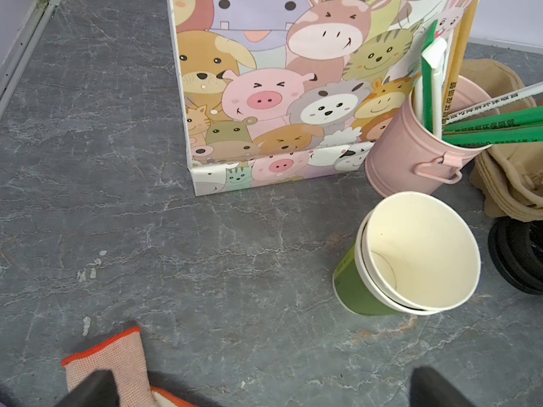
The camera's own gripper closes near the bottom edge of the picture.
Lining the jaws up with the bag at (x=304, y=13) requires a translation of 2.8 cm right and 9.6 cm up.
